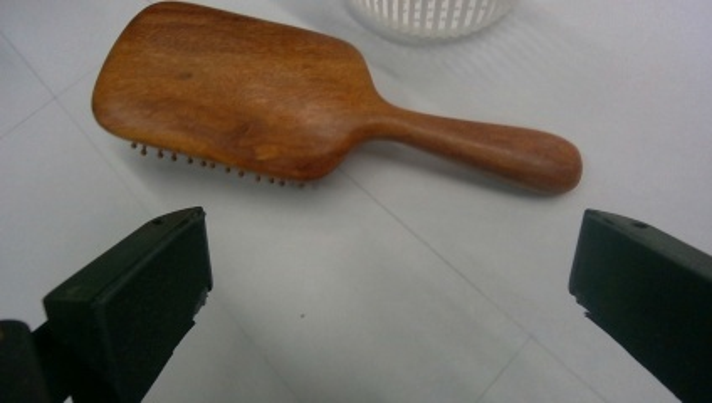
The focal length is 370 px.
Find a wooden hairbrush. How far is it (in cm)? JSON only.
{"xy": [229, 88], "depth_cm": 17.0}
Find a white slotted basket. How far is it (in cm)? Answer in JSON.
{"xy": [424, 19], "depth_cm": 20.4}
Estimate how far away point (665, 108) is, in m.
0.193
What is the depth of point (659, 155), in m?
0.184
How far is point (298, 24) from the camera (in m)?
0.242
